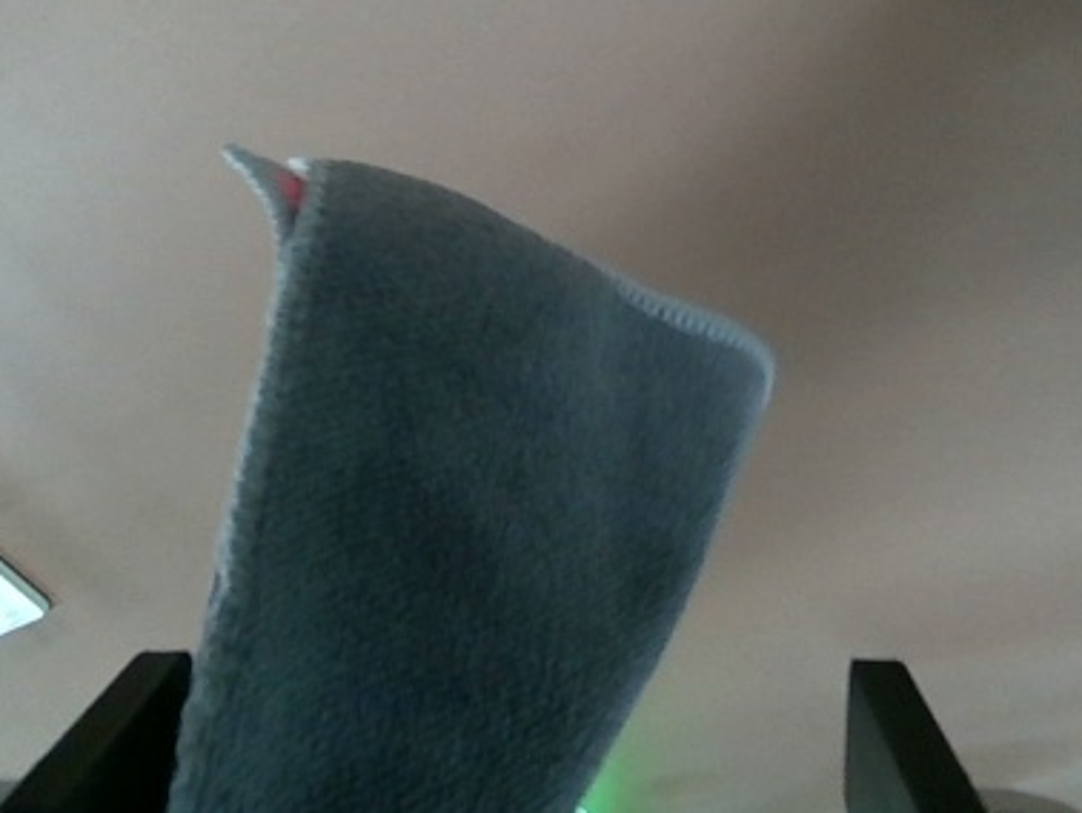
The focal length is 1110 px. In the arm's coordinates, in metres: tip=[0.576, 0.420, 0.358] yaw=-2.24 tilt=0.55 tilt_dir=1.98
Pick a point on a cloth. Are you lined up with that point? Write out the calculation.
Cloth: pixel (456, 562)
Going straight down, the gripper lands at: (540, 660)
Error right in the picture ≈ -0.014 m
Error up in the picture ≈ 0.012 m
Picture right, in the arm's axes = (cos(yaw), sin(yaw)) = (cos(-2.24), sin(-2.24)) = (-0.620, -0.784)
Picture up, in the arm's axes = (-sin(yaw), cos(yaw)) = (0.784, -0.620)
Move = error right * picture right + error up * picture up = -0.014 * (-0.620, -0.784) + 0.012 * (0.784, -0.620) = (0.018, 0.004) m
New position = tip + move = (0.576, 0.420) + (0.018, 0.004) = (0.594, 0.424) m
Length of the move = sqrt(0.018^2 + 0.004^2) = 0.018 m
Lined up (within 0.02 m)? 0.018 < 0.02, so yes
